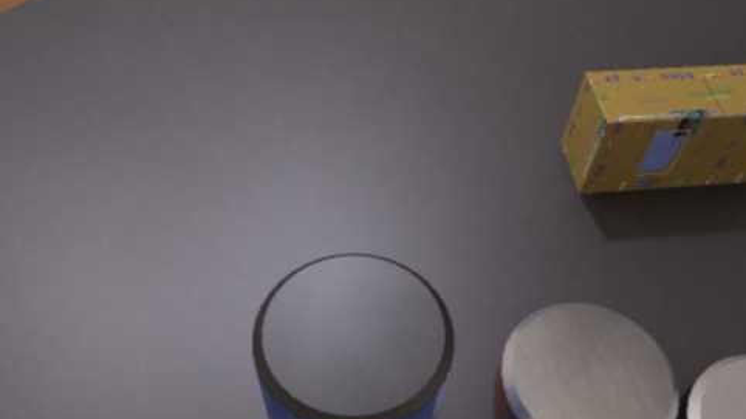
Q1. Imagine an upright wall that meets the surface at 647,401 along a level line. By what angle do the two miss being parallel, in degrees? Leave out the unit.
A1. 90

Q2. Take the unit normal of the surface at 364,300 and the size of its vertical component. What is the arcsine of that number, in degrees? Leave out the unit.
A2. 90

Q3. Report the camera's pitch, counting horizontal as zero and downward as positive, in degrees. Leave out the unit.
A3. 51

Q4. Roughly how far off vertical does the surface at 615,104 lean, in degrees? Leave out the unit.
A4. 90

